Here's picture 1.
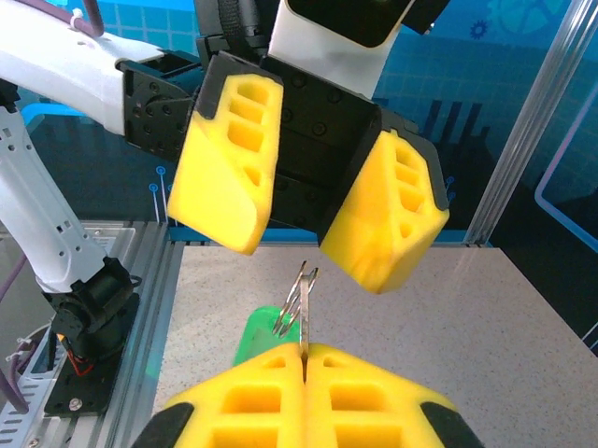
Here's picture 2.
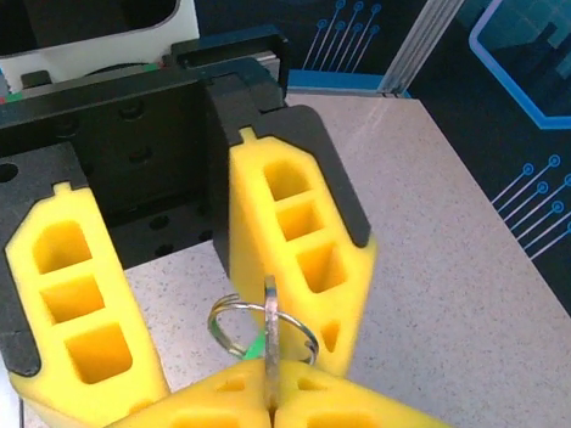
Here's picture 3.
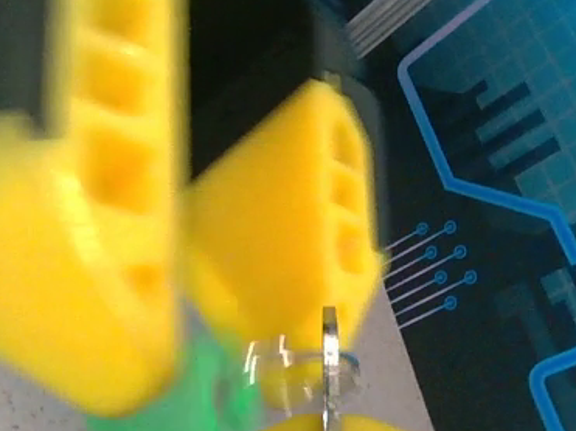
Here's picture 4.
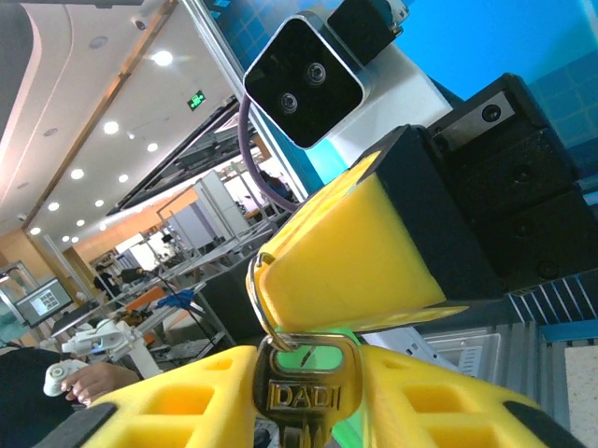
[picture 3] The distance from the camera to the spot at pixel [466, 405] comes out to 29.1 inches.
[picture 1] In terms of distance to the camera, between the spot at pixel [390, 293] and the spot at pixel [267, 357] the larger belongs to the spot at pixel [390, 293].
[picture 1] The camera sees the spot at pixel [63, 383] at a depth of 18.2 inches.
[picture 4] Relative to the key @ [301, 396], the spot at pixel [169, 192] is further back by 194.1 inches.
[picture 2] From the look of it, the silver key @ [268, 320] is 3.0 inches from the camera.
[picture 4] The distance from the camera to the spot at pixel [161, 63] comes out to 132.5 inches.
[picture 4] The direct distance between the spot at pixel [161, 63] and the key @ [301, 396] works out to 151.8 inches.
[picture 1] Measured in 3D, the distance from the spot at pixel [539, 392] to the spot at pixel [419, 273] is 10.8 inches.
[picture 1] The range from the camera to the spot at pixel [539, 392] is 21.3 inches.
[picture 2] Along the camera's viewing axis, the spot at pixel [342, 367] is 4.0 inches out.
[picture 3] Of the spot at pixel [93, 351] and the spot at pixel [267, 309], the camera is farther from the spot at pixel [267, 309].
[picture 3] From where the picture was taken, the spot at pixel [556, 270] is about 27.3 inches away.
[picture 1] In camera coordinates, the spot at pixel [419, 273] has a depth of 29.0 inches.
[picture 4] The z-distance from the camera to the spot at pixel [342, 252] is 3.4 inches.
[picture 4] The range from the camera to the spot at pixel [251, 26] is 27.5 inches.
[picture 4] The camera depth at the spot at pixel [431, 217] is 3.8 inches.
